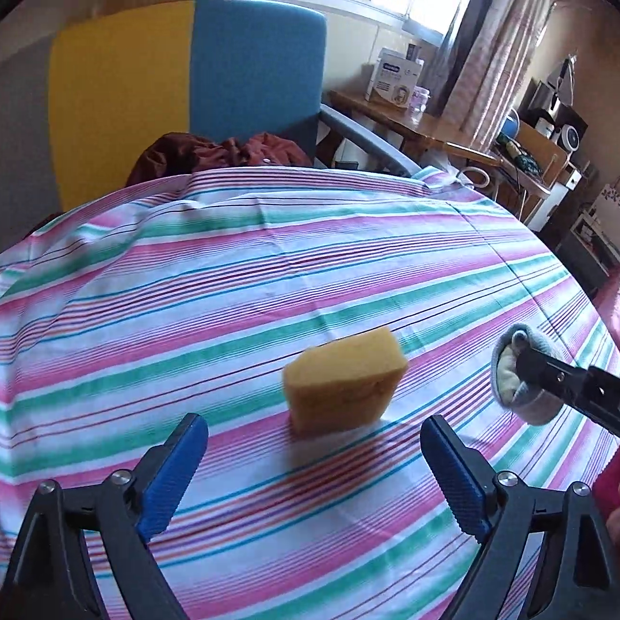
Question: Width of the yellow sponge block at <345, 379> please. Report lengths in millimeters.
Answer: 71

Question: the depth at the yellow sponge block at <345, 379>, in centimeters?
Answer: 15.3

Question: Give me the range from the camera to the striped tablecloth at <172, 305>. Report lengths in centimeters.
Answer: 21.8

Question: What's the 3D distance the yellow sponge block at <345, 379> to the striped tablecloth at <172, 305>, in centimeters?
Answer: 15.4

